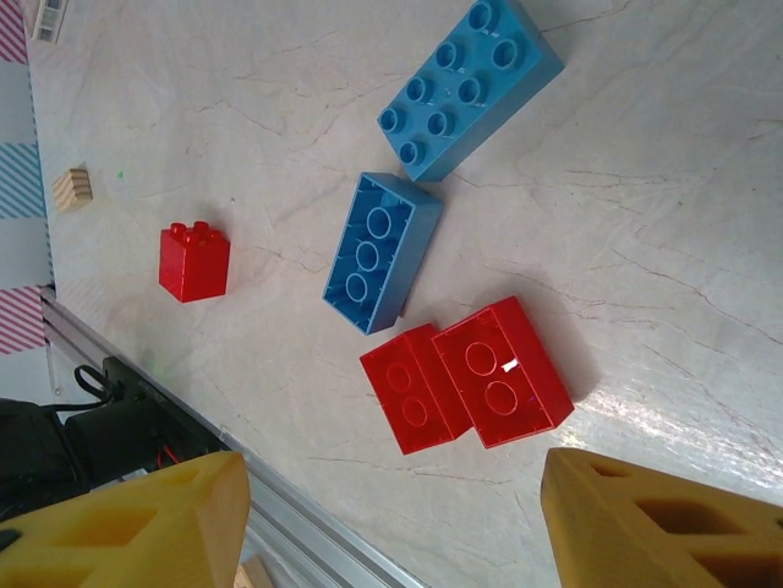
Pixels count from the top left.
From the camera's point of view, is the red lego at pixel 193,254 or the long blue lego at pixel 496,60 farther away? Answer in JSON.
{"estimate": "red lego"}
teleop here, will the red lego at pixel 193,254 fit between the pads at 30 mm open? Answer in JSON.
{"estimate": false}
